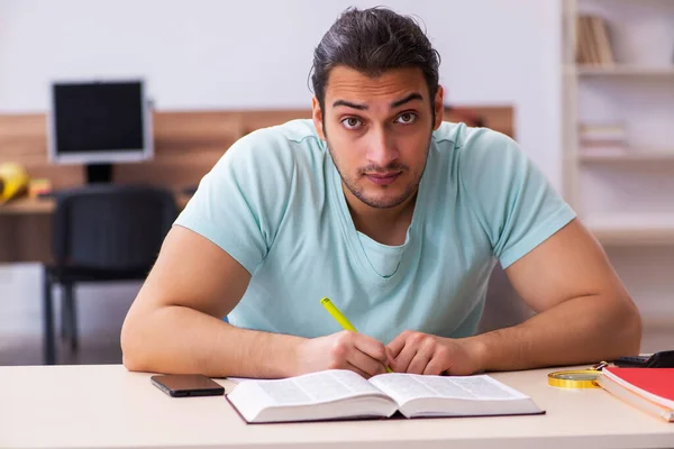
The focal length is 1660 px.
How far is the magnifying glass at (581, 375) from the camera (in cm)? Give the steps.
Opposite edges: (547, 375), (607, 364)
Physical size across the line of sight ≈ 6.2 cm
Apparent size = √((607 - 547)² + (375 - 364)²) = 61 px
Distance = focal length × physical size / apparent size = 1660 × 6.2 / 61 = 168.7 cm
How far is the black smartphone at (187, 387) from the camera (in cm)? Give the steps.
Opposite edges: (154, 385), (223, 386)
Physical size across the line of sight ≈ 6.9 cm
Apparent size = √((223 - 154)² + (386 - 385)²) = 69 px
Distance = focal length × physical size / apparent size = 1660 × 6.9 / 69 = 166.0 cm
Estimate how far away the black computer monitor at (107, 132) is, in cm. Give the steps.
Opposite edges: (48, 133), (152, 133)
Physical size across the line of sight ≈ 29.7 cm
Apparent size = 152 - 48 = 104 px
Distance = focal length × physical size / apparent size = 1660 × 29.7 / 104 = 474.1 cm
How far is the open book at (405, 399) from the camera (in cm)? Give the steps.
Opposite edges: (226, 399), (515, 389)
Physical size across the line of sight ≈ 26.9 cm
Apparent size = √((515 - 226)² + (399 - 389)²) = 289 px
Distance = focal length × physical size / apparent size = 1660 × 26.9 / 289 = 154.5 cm
